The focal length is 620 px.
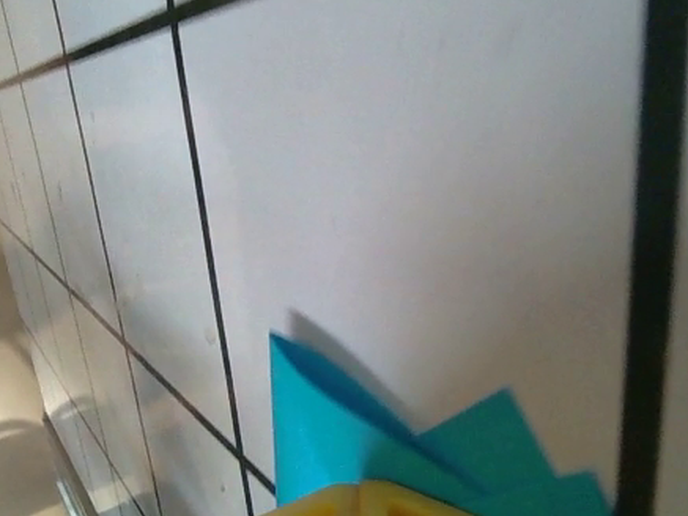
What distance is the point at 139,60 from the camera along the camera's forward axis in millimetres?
146

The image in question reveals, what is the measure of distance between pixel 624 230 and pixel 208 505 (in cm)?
16.7

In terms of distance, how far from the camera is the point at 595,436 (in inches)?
2.38

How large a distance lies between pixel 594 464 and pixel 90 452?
0.405 metres

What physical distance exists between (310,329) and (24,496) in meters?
0.720

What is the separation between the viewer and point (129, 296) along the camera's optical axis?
8.10 inches

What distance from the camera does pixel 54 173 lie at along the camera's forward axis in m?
0.270

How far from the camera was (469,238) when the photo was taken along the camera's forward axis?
69 mm

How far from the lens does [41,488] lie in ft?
2.258

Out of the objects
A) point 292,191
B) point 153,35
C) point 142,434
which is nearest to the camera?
point 292,191

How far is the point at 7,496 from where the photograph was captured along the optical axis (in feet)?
2.194

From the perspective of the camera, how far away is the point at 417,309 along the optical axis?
0.261 ft

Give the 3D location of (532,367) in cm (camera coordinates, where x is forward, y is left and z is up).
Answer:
(6.5, -2.0, -1.2)

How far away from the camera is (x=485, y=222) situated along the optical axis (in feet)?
0.219

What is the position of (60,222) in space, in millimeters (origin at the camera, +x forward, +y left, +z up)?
(284, 129, 16)

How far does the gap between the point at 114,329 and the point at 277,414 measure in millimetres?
145

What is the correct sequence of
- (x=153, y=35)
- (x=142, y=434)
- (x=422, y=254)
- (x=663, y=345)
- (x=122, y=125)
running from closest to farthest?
(x=663, y=345), (x=422, y=254), (x=153, y=35), (x=122, y=125), (x=142, y=434)

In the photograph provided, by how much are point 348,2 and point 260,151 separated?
34mm

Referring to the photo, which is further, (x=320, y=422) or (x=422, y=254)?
(x=320, y=422)

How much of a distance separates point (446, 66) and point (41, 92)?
23.1cm

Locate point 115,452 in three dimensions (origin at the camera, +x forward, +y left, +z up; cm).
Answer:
(31.3, 11.7, -9.9)

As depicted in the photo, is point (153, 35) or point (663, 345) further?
point (153, 35)

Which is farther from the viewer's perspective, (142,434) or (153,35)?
(142,434)
